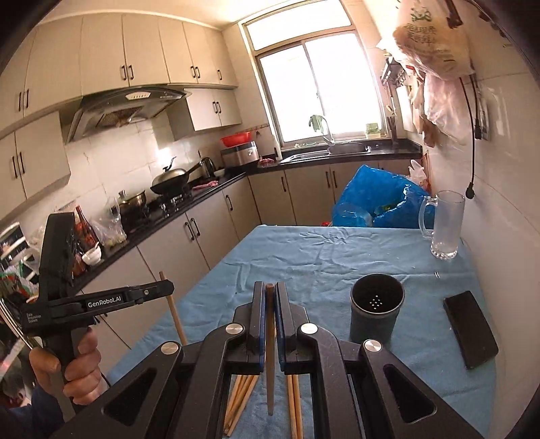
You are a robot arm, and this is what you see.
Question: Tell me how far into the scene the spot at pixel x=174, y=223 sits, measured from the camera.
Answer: It's about 115 centimeters away.

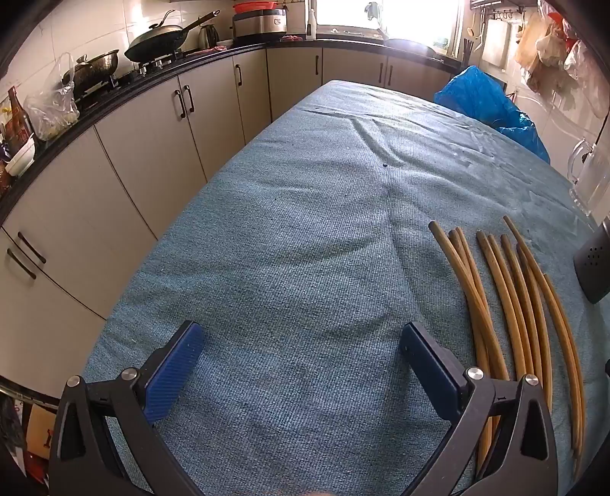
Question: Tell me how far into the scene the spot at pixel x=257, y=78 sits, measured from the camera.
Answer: It's about 108 centimeters away.

